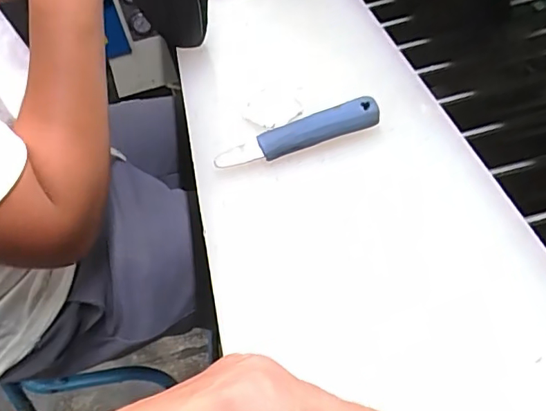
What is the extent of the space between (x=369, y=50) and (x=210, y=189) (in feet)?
0.818

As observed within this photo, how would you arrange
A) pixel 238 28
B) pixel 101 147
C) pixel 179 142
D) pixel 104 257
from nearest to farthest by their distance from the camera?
pixel 101 147 < pixel 104 257 < pixel 238 28 < pixel 179 142

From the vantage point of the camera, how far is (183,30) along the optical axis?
2.418 feet

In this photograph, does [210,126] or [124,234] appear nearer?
[210,126]

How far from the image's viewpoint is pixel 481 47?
667 millimetres

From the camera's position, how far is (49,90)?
1.518 ft

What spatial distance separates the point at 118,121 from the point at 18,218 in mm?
524

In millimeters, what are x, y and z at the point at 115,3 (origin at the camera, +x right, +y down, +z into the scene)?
(-457, -583, 1541)

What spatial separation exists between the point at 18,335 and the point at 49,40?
12.34 inches

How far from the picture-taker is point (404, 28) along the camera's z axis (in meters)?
0.738

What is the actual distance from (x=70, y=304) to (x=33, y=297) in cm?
4.0

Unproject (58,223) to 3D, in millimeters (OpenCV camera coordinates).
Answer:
(-177, 15, 438)

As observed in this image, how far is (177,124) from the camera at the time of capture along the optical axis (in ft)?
2.834

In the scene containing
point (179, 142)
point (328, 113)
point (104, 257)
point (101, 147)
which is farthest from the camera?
point (179, 142)

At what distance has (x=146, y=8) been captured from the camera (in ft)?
2.176

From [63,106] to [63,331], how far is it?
0.270 meters

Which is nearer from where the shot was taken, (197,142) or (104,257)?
(197,142)

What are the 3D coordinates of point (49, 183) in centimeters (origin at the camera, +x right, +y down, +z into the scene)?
(-18.5, -1.9, 44.1)

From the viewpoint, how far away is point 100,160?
1.461ft

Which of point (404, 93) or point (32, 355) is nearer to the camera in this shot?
point (404, 93)

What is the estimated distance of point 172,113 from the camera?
2.887 ft

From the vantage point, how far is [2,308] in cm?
54.5

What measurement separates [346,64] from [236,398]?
461mm
